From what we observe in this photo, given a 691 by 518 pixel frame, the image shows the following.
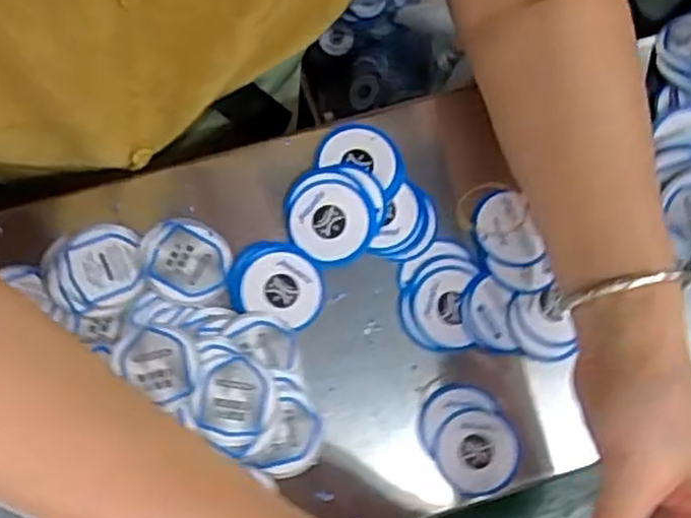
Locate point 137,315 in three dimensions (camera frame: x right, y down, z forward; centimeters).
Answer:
(-11.5, 3.1, 40.8)

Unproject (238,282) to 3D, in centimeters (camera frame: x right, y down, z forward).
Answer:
(-6.1, 1.4, 42.2)

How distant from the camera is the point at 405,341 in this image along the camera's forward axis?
43.2cm

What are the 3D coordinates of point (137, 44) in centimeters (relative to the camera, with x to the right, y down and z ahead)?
(-10.2, -10.5, 36.4)

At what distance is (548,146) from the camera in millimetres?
383

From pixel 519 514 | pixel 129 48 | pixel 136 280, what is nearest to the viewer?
pixel 129 48

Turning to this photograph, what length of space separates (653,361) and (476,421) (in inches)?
5.12

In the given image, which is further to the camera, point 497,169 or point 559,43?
point 497,169

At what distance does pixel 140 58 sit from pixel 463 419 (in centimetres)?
26.0

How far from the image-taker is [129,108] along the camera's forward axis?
1.281 ft

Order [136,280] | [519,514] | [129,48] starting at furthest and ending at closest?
[519,514] → [136,280] → [129,48]

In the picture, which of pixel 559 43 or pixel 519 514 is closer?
pixel 559 43

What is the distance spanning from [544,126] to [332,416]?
192 mm

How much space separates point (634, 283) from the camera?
1.134ft

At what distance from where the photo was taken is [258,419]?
409mm

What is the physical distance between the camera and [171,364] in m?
0.402

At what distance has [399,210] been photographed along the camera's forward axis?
1.442ft

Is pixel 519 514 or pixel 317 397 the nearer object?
pixel 317 397

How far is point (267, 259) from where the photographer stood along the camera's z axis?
42.6cm

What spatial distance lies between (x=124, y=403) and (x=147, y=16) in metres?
0.181

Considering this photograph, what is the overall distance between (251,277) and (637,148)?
0.209m

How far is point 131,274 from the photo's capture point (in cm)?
41.3

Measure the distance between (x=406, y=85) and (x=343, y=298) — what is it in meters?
0.482
